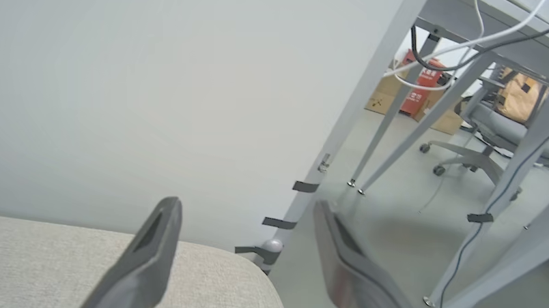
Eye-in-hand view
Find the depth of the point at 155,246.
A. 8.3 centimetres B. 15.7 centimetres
A
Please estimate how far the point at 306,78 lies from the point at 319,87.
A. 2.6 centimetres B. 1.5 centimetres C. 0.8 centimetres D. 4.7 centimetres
A
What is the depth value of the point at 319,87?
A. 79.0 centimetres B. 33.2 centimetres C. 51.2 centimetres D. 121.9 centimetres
C
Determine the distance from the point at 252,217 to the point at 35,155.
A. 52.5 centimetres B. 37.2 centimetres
B
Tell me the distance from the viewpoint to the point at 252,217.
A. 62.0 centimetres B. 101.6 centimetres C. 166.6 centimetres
A
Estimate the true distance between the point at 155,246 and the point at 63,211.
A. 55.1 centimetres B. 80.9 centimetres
A
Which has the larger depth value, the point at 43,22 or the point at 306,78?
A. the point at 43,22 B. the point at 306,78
B
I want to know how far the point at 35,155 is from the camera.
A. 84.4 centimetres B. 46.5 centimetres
B
